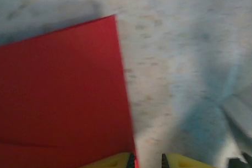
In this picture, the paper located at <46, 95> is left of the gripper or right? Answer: left
